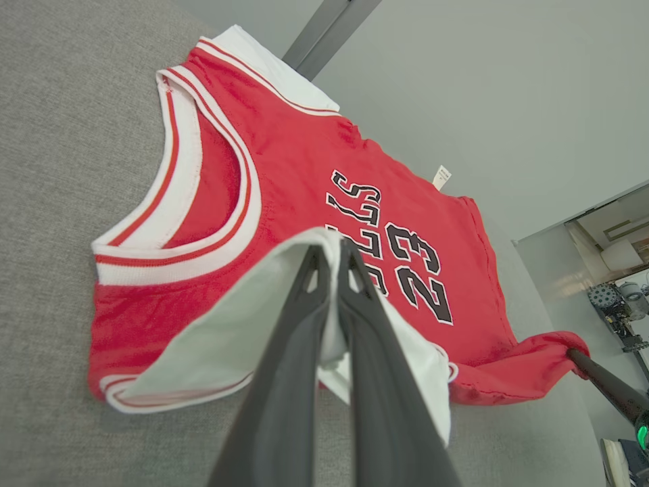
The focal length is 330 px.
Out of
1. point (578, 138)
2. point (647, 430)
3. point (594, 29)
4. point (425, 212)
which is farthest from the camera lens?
point (578, 138)

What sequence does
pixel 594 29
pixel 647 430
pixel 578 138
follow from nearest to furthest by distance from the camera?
pixel 647 430 → pixel 594 29 → pixel 578 138

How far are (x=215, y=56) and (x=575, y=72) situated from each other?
2.506 ft

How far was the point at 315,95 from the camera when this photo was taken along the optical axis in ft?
1.14

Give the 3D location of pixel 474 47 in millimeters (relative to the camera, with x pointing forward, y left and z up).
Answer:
(614, -284, 374)

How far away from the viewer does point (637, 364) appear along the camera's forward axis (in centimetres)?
298.7

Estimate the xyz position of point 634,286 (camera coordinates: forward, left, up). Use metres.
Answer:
(2.879, -2.724, -0.379)

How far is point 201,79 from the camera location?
0.757ft

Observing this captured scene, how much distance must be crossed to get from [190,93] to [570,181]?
3.569 ft

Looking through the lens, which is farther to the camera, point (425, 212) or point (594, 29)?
point (594, 29)

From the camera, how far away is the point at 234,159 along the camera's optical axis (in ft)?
0.73

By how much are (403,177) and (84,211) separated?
0.33m

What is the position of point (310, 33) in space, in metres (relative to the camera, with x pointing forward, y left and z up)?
(0.576, 0.025, 0.378)

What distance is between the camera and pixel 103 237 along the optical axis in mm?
147

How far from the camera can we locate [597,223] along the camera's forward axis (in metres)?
4.00

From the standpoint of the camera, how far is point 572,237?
12.557ft

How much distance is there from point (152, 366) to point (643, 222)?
5174mm

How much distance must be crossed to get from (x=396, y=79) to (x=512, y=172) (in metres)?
0.46

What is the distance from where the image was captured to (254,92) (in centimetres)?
26.4

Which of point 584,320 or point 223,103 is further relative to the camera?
point 584,320

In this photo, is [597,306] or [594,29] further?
[597,306]

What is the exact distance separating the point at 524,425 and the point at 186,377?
36.4 centimetres

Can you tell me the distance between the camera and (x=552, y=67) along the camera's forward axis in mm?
657
